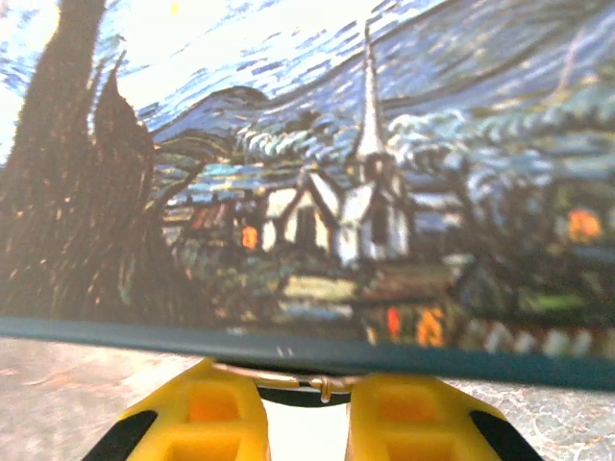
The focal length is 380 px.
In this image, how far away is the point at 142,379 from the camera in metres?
0.182

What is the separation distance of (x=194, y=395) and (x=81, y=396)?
172 millimetres

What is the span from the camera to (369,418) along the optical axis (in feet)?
0.206

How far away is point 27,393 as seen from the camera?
211 mm

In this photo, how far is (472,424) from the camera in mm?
60

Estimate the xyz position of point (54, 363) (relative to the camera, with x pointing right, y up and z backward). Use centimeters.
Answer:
(-14.1, -7.5, -20.5)

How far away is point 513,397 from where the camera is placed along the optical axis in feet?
0.408

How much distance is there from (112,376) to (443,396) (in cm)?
17.9

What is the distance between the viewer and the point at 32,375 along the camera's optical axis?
21.0 cm

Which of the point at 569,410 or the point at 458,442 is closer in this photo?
the point at 458,442

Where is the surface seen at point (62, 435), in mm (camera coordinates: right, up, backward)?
(-133, -111, -199)

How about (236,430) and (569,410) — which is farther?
(569,410)

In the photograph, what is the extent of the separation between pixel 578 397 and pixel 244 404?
0.111m

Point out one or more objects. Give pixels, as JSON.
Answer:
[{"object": "box", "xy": [365, 192]}, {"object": "padlock", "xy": [324, 387]}]

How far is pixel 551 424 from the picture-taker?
12.0cm

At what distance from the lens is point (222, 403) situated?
0.221 ft

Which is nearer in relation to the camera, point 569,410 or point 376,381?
point 376,381
